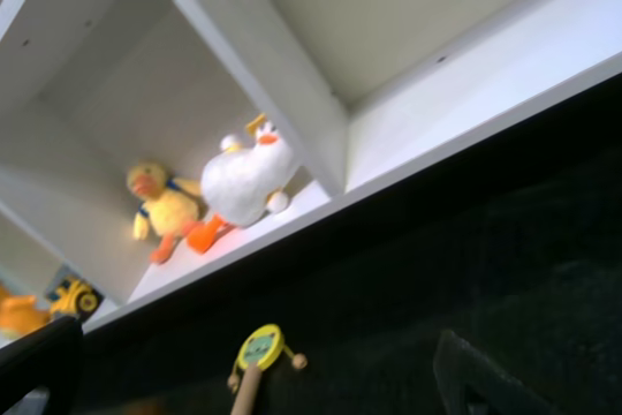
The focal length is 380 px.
Q: how far left-right is the yellow duck at <168, 209> relative to the hand
A: 13.2 centimeters left
Q: From the tips of the fingers, how far forward along the approach axis is the yellow duck at <168, 209>?
A: approx. 35.7 centimeters
